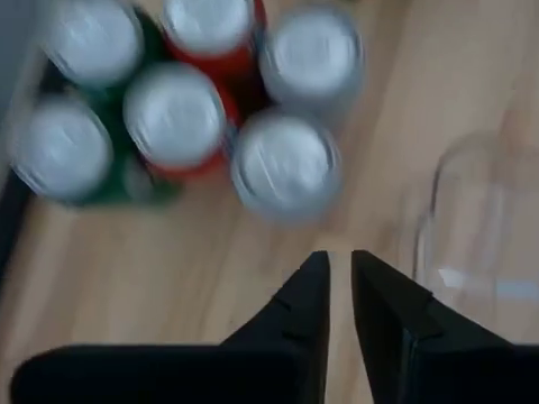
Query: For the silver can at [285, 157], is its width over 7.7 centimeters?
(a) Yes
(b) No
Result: b
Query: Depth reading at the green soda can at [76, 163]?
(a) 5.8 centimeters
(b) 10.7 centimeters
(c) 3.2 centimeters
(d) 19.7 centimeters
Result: d
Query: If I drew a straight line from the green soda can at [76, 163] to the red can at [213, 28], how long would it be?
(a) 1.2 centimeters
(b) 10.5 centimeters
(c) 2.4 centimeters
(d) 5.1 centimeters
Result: b
